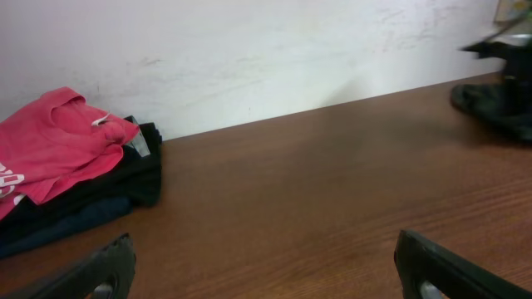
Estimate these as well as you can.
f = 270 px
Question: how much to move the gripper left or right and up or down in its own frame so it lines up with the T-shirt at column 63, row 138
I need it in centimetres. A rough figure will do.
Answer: left by 29 centimetres, down by 8 centimetres

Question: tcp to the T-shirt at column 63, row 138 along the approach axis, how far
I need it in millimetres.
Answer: 278 millimetres

